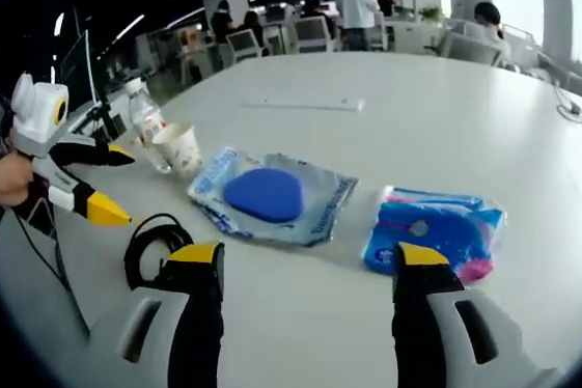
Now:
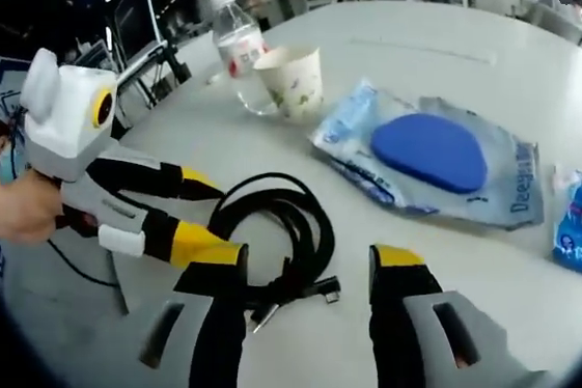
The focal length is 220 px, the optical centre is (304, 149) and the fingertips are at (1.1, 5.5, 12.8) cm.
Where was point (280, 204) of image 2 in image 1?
[169, 234]
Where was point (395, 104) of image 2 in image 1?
[247, 162]
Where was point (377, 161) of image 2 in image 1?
[225, 204]
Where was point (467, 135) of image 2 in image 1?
[293, 180]
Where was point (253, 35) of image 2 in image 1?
[154, 115]
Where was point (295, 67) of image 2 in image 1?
[178, 141]
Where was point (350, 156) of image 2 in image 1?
[208, 201]
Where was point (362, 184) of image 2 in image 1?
[213, 219]
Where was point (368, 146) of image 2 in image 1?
[221, 194]
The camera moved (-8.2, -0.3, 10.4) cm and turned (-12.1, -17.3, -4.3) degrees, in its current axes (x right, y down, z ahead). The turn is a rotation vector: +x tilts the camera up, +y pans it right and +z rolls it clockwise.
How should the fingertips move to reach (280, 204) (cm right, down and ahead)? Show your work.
In image 1: (169, 234)
Lens distortion: too large to triangulate
Estimated depth ≈ 17.5 cm
Right of the camera ≈ -2.0 cm
Down from the camera ≈ 4.5 cm
From the fingertips = (right, down, depth) - fingertips = (-2.0, 4.5, 17.5) - (1.1, 5.5, 12.8) = (-3.1, -1.0, 4.7) cm
Between the fingers? no
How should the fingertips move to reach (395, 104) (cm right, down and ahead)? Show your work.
In image 1: (247, 162)
Lens distortion: too large to triangulate
Estimated depth ≈ 21.7 cm
Right of the camera ≈ 9.7 cm
Down from the camera ≈ -4.8 cm
From the fingertips = (right, down, depth) - fingertips = (9.7, -4.8, 21.7) - (1.1, 5.5, 12.8) = (8.6, -10.3, 8.9) cm
Between the fingers? no
